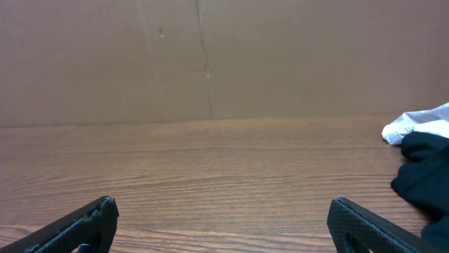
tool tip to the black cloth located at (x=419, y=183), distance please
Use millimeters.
The straight-line distance between the gripper tips and the black cloth located at (x=419, y=183) is 361 millimeters.

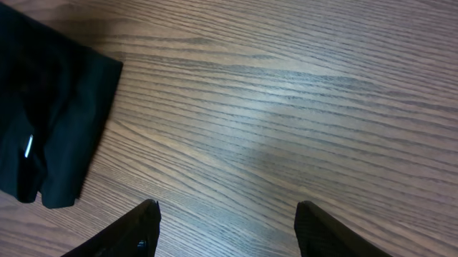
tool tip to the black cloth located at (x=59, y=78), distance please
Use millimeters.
The straight-line distance between the gripper tips and the black cloth located at (x=59, y=78) is 263 millimeters.

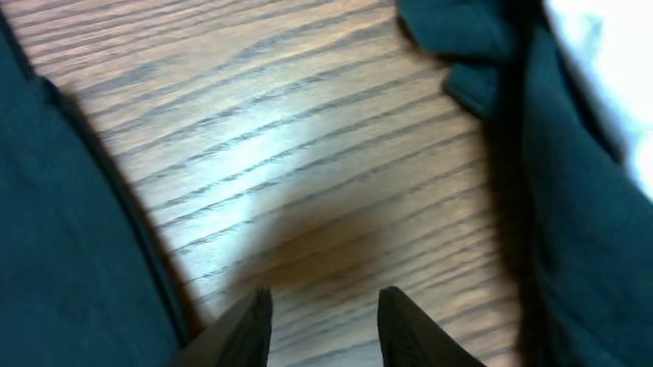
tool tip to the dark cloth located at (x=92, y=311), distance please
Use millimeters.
The straight-line distance between the gripper tips and the dark cloth located at (x=92, y=311) is 85 millimeters.

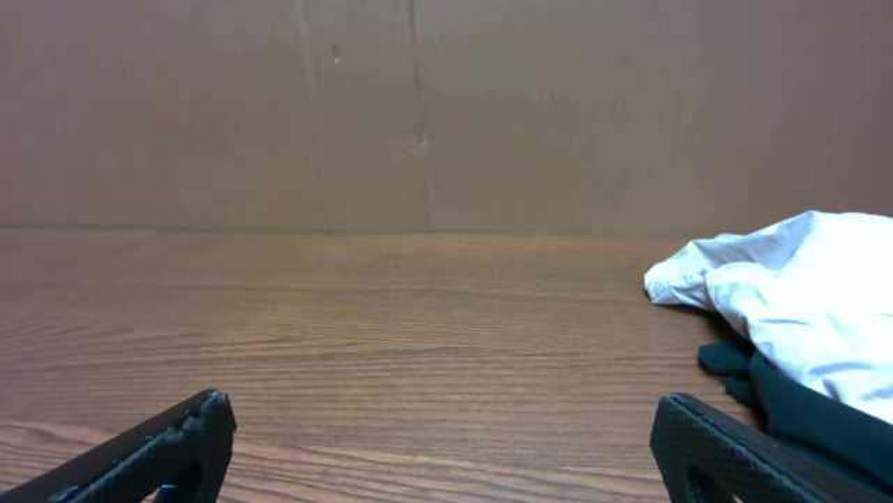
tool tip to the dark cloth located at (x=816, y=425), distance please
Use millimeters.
The straight-line distance between the gripper tips and the dark cloth located at (x=816, y=425) is 268 millimeters.

